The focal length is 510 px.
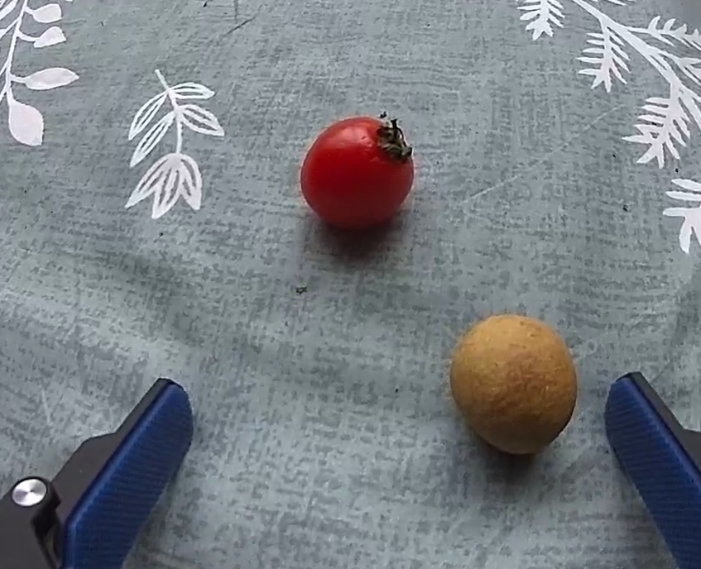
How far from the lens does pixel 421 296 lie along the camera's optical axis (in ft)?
0.405

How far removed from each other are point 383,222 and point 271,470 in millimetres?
70

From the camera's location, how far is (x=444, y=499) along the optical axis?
99 mm

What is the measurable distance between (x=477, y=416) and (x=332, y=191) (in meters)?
0.064

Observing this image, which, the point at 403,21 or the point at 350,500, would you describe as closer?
the point at 350,500

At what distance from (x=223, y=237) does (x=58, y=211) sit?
0.225 feet

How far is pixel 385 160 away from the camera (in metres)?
0.120

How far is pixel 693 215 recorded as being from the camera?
0.400ft

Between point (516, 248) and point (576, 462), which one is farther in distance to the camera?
point (516, 248)

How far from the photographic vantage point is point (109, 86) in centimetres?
18.6

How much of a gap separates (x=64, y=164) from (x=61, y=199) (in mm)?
18

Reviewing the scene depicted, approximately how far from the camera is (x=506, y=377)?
90mm

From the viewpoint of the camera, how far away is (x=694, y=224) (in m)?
0.120

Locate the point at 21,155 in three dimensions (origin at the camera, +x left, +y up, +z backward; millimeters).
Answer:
(136, 48, -173)

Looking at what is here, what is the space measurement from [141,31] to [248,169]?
120 mm

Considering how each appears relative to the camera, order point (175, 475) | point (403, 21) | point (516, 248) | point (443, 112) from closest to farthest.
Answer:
point (175, 475) → point (516, 248) → point (443, 112) → point (403, 21)

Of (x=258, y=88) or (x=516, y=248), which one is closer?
(x=516, y=248)

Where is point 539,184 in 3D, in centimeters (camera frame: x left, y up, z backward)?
(-5.3, 2.8, -13.4)

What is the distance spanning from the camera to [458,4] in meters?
0.180

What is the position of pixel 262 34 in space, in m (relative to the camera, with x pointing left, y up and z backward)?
(0.038, 0.101, -0.187)

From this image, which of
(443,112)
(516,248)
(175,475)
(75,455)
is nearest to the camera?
(75,455)

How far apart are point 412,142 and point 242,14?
0.110 metres

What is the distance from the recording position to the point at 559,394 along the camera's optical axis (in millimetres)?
90
